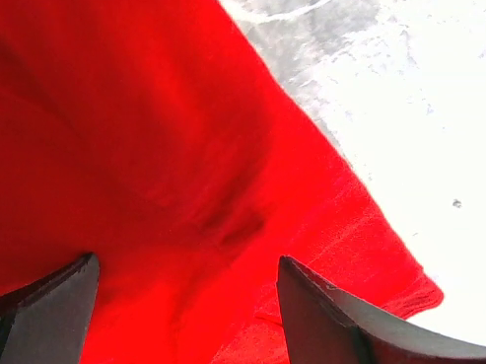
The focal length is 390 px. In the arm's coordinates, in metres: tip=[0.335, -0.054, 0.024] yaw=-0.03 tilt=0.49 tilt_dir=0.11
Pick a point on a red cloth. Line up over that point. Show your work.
Red cloth: at (73, 115)
Going straight down, the gripper lands at: (168, 235)
Error right in the image ≈ -0.024 m
Error up in the image ≈ 0.060 m
Image right, in the arm's axes = (cos(yaw), sin(yaw)) = (cos(-0.03), sin(-0.03)) = (1.000, -0.030)
Image up, in the arm's axes = (-sin(yaw), cos(yaw)) = (0.030, 1.000)
Move = error right × image right + error up × image up = -0.024 × (1.000, -0.030) + 0.060 × (0.030, 1.000) = (-0.022, 0.061) m
New position = tip + move = (0.335, -0.054) + (-0.022, 0.061) = (0.313, 0.007) m
Distance to move = √((-0.022)² + 0.061²) = 0.065 m
Lined up before the move (within 0.02 m)? 0.065 ≥ 0.02, so no
